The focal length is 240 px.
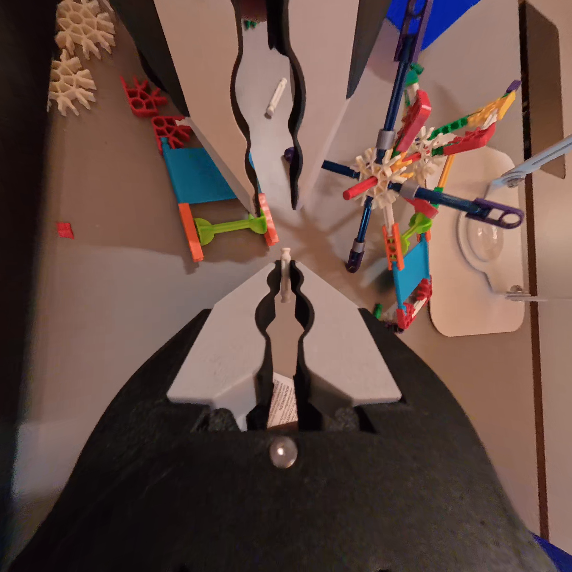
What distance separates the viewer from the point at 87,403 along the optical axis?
5.58 inches

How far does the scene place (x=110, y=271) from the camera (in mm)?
150

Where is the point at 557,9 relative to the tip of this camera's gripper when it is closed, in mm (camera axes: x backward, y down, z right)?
(-239, -437, 442)

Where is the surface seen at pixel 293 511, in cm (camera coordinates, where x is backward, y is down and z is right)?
(-4.2, 3.9, 0.1)

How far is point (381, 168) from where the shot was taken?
150mm

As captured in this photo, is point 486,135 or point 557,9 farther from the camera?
point 557,9

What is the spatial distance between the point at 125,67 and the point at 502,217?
9.67 inches

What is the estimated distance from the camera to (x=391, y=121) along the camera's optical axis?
0.441ft

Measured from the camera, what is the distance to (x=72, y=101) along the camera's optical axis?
0.147 meters

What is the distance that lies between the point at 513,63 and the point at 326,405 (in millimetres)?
530

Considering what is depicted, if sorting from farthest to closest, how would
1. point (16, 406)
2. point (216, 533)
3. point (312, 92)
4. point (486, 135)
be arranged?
point (486, 135) > point (16, 406) > point (312, 92) > point (216, 533)

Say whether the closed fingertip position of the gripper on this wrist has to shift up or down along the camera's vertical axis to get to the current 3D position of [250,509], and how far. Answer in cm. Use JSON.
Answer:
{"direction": "down", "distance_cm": 5.4}

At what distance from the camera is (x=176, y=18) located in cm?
7.9

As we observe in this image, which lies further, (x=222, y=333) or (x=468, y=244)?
(x=468, y=244)

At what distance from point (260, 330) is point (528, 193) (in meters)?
0.447

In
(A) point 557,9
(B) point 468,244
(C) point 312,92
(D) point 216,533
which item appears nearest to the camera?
(D) point 216,533

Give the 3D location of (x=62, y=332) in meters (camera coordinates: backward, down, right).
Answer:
(-0.139, 0.027, -0.130)

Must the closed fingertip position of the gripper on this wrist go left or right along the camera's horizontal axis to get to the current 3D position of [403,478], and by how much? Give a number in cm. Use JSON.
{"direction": "right", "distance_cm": 2.2}

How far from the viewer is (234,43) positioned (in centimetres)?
8.6

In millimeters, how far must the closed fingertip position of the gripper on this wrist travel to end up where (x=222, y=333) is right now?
80

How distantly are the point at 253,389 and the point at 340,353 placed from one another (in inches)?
1.13

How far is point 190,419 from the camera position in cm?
5.9

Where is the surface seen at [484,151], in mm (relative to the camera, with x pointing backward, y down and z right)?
(-293, -164, 242)

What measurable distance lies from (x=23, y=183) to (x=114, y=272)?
0.060 meters

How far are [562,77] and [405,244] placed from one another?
1.670 feet

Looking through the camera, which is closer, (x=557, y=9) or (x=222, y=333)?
(x=222, y=333)

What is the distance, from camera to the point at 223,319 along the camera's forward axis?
0.292 ft
